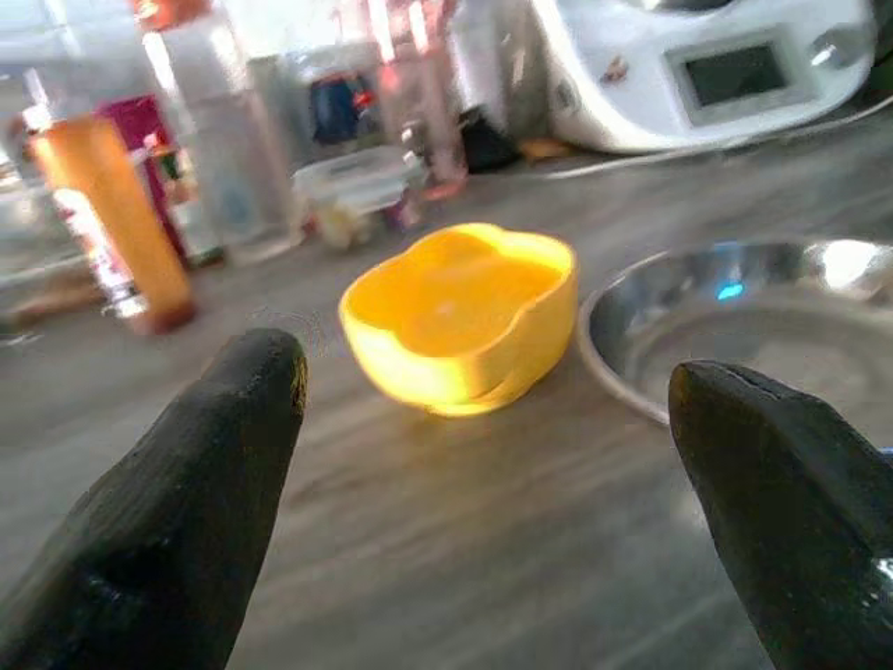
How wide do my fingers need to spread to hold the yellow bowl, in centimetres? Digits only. 11
